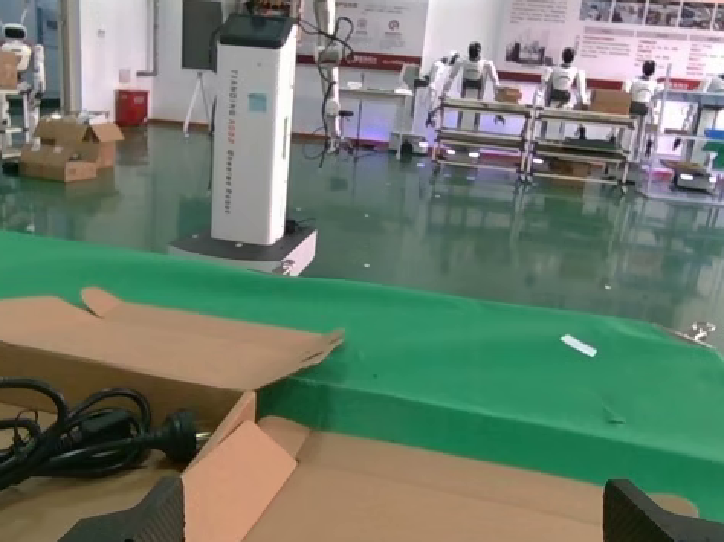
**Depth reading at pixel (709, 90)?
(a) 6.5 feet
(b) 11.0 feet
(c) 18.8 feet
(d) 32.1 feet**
(c) 18.8 feet

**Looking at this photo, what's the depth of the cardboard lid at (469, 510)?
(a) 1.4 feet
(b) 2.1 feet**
(a) 1.4 feet

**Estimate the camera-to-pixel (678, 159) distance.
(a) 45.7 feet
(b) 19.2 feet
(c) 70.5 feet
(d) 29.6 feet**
(b) 19.2 feet

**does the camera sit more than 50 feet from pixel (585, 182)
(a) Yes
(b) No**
(b) No

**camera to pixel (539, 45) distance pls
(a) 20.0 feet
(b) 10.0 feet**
(a) 20.0 feet

